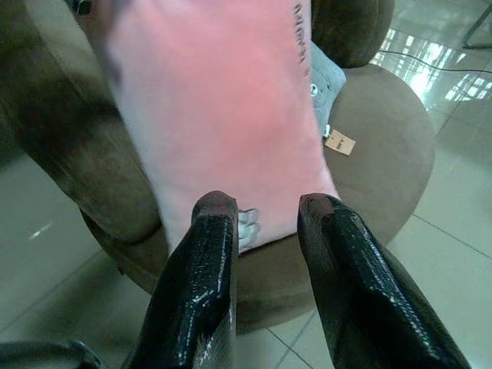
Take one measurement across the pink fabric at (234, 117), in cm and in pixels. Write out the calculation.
Actual size ≈ 20.7 cm
Opposite edges: (130, 132), (311, 106)
Size in pixels = √((311 − 130)² + (132 − 106)²) = 183 px
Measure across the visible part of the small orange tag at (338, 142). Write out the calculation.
Actual size ≈ 4.7 cm
Opposite edges: (328, 137), (352, 149)
Size in pixels = √((352 − 328)² + (149 − 137)²) = 27 px
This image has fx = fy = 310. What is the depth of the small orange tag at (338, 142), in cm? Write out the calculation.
Depth = focal length × actual size ÷ size in pixels = 310 × 4.7 ÷ 27 = 54.0 cm
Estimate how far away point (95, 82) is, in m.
0.405
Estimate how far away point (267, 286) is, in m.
0.449
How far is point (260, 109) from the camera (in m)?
0.331
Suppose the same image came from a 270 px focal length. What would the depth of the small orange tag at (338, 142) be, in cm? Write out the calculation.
Depth = focal length × actual size ÷ size in pixels = 270 × 4.7 ÷ 27 = 47.0 cm
